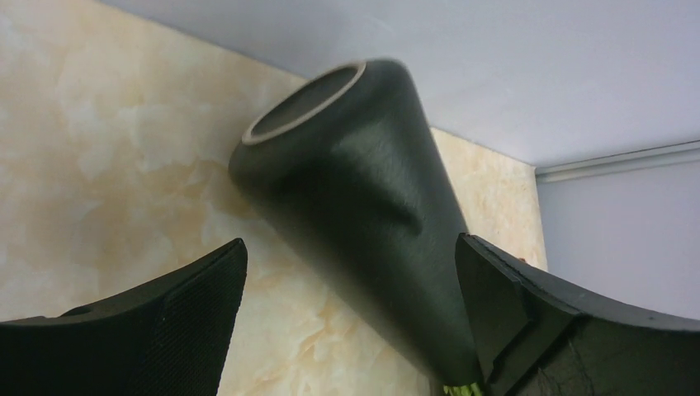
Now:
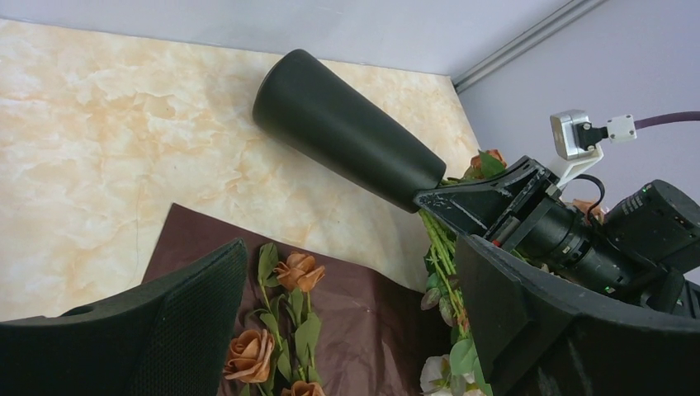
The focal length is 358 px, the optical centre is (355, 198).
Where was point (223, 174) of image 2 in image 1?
[299, 325]
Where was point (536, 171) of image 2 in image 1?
out of view
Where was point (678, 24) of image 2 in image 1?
out of view
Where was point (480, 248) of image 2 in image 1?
on the gripper
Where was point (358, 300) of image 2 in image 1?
out of view
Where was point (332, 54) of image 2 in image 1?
[454, 126]
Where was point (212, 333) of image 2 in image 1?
on the gripper
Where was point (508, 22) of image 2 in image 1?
[639, 138]
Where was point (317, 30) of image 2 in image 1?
[466, 100]
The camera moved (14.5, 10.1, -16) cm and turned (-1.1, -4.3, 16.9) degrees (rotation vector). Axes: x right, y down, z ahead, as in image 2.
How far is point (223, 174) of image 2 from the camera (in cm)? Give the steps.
Match in image 1: (299, 325)
Lens distortion: small
With the camera's turn undone = (299, 325) rotated by (1.1, 4.3, -16.9) degrees = (364, 324)
Disparity in y = 324 - 174 = 150 px
Pixels from centre = 324 - 198 = 126 px
Depth = (focal length × move down - pixels from centre × move ahead) / disparity = (358 × 10.1 - 126 × (-16)) / 150 = (3615.8 - (-2016)) / 150 = 5631.8 / 150 = 37.5 cm
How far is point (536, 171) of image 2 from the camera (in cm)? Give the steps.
Match in image 1: out of view, so can't triangulate
Estimated depth ≈ 32.6 cm
